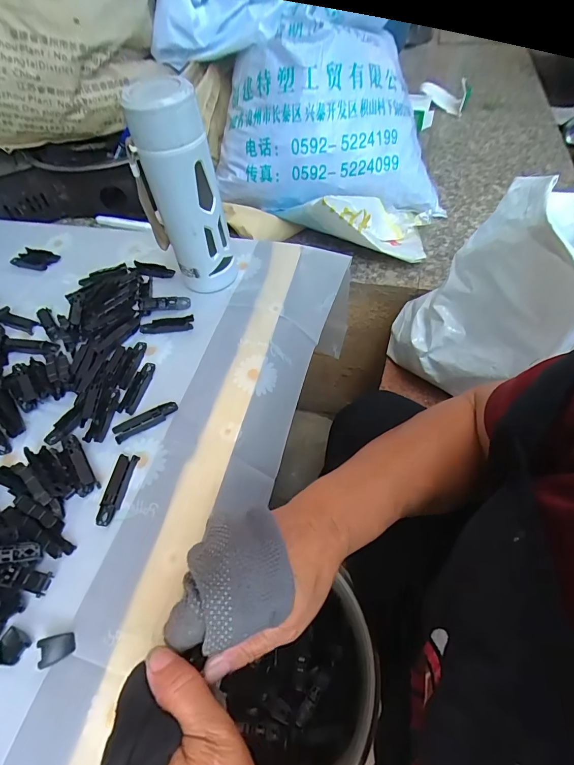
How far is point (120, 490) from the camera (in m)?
0.345
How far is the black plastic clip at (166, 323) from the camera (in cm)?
46.0
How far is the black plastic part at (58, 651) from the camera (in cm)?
28.1
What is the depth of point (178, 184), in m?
0.395
